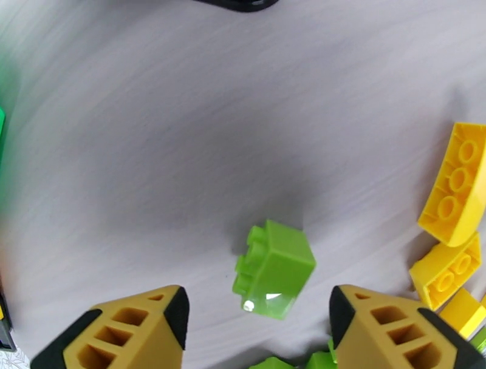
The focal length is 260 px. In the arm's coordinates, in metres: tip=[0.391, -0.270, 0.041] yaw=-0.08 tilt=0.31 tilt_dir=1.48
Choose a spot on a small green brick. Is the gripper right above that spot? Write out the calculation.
Small green brick: at (276, 268)
Spot straight below the gripper: (255, 307)
Gap right in the image ≈ 0.008 m
Gap up in the image ≈ 0.019 m
Image right, in the arm's axes = (cos(yaw), sin(yaw)) = (cos(-0.08), sin(-0.08)) = (0.997, -0.080)
Image up, in the arm's axes = (-sin(yaw), cos(yaw)) = (0.080, 0.997)
Move = gap right · image right + gap up · image up = 0.008 · (0.997, -0.080) + 0.019 · (0.080, 0.997) = (0.009, 0.018) m
Target = tip + move = (0.391, -0.270) + (0.009, 0.018) = (0.400, -0.252) m
Length of the move = √(0.009² + 0.018²) = 0.02012 m
Lined up (within 0.02 m)? 0.02012 ≥ 0.02, so no
